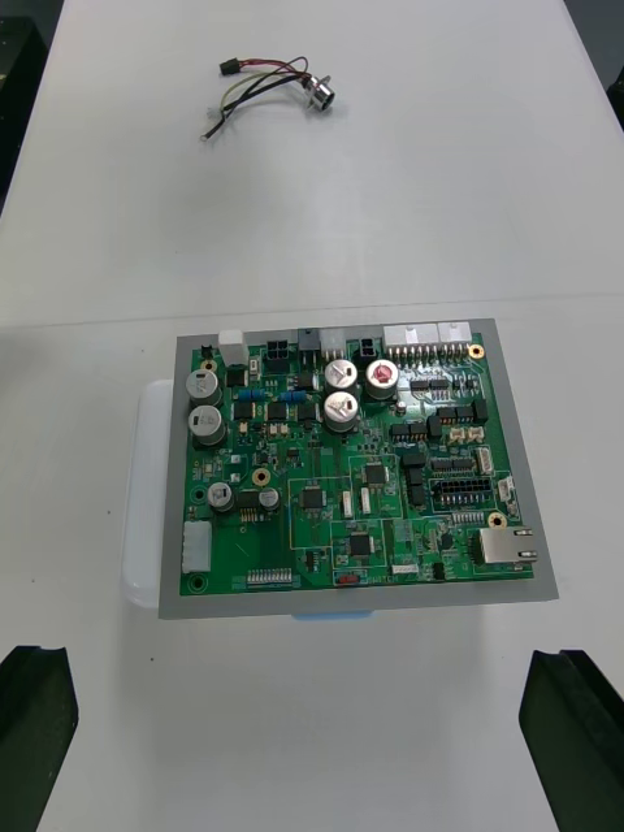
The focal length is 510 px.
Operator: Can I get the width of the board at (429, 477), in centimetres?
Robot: 17 centimetres.
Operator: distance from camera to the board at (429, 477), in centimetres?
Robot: 26 centimetres.
